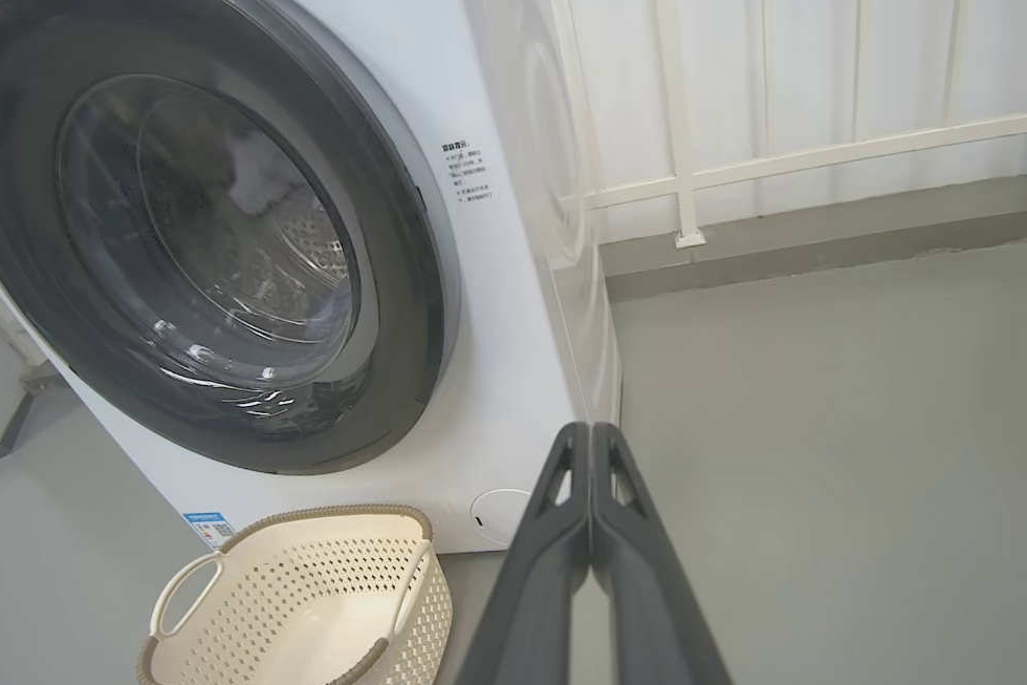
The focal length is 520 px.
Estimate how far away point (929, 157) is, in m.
1.075
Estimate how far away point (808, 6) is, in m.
0.918
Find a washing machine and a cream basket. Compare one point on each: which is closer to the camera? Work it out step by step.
Washing machine: at (241, 166), depth ≈ 45.4 cm
Cream basket: at (302, 648), depth ≈ 59.8 cm
Comparison: 45.4 < 59.8
Closer to the camera: washing machine
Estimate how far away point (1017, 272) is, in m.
0.916
